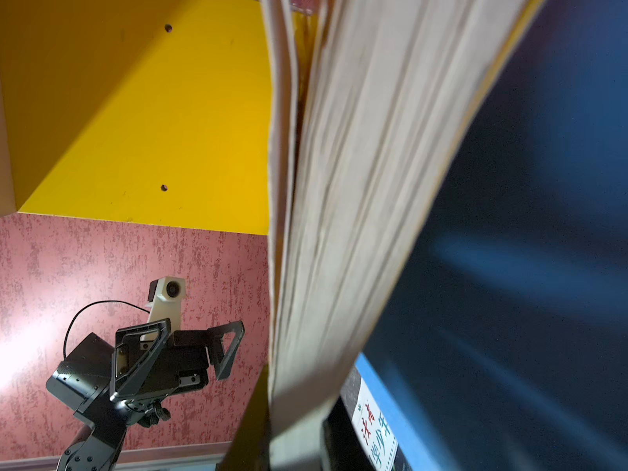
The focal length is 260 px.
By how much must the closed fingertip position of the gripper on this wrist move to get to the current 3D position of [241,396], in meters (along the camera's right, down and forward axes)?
(-0.196, 0.373, 0.638)

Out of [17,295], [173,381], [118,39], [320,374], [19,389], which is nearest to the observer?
[320,374]

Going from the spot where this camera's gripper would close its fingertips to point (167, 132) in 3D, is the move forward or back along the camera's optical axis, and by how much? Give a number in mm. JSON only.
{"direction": "forward", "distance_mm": 136}

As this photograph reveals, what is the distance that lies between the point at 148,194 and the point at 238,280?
0.421 meters

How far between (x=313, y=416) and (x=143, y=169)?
0.823 ft

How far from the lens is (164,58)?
8.45 inches

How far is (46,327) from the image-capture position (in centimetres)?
53.3

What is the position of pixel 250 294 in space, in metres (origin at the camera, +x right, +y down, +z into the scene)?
(-0.163, 0.139, 0.656)

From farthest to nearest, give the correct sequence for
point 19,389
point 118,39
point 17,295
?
point 19,389 > point 17,295 > point 118,39

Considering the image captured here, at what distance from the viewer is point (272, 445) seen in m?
0.072

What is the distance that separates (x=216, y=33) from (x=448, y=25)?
0.813 feet

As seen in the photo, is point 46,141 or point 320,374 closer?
point 320,374

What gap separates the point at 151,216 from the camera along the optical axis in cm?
24.7

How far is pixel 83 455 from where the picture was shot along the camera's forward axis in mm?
308

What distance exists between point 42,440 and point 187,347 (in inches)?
25.60

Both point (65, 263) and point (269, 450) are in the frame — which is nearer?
point (269, 450)

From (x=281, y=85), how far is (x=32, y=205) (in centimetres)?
29.7

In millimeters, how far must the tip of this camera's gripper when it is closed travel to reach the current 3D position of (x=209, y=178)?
211

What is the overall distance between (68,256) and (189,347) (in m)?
0.399

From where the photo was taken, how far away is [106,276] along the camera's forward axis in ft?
1.782

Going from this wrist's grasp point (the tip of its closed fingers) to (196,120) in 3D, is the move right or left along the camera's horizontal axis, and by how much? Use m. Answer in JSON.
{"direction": "left", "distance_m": 0.101}

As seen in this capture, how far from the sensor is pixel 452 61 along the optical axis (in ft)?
0.149

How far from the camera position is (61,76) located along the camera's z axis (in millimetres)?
196

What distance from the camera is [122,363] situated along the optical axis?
263 millimetres

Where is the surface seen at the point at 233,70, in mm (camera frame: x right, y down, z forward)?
(-75, -143, 234)

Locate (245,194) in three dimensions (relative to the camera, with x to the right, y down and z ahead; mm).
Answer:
(-72, -40, 269)

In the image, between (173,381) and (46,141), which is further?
(173,381)
